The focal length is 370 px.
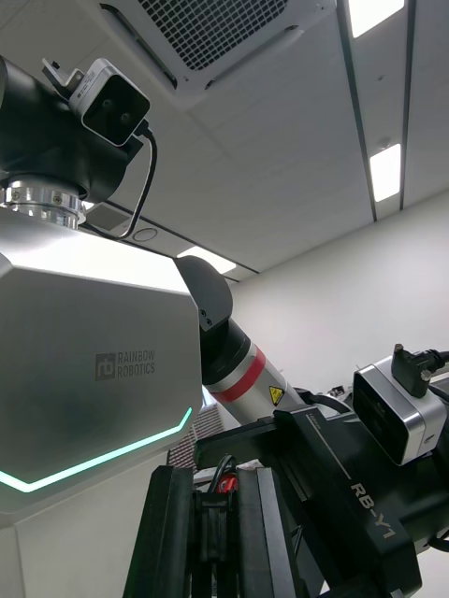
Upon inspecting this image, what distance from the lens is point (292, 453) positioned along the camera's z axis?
0.816ft

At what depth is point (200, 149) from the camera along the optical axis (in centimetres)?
269.8

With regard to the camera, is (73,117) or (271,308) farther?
(271,308)

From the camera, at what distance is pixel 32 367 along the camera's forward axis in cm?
18.2

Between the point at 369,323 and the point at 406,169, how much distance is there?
6.885 feet

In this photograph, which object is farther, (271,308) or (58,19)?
(271,308)

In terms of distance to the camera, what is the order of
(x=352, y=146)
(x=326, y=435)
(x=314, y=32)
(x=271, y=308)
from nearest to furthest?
(x=326, y=435) < (x=314, y=32) < (x=352, y=146) < (x=271, y=308)

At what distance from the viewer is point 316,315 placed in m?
5.511

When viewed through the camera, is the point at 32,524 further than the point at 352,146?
No

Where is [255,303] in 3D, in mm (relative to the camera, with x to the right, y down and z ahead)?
(602, 53, 6095)

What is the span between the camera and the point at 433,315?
4.670 metres

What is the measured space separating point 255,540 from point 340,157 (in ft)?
12.021

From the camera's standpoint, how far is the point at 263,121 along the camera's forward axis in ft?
8.417

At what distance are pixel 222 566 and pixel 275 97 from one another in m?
2.691

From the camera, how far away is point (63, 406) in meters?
0.198

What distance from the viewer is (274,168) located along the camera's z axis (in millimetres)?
3213

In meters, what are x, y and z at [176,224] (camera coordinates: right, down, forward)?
(-0.441, -0.774, 3.779)

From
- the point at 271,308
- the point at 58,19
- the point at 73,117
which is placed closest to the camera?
the point at 73,117

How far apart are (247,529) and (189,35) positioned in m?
2.106

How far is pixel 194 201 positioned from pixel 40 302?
3360mm

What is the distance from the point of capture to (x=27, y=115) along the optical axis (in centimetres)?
24.6

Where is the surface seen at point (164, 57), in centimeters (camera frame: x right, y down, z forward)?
(-27.2, -120.1, 179.9)

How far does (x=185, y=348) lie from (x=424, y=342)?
5154 mm
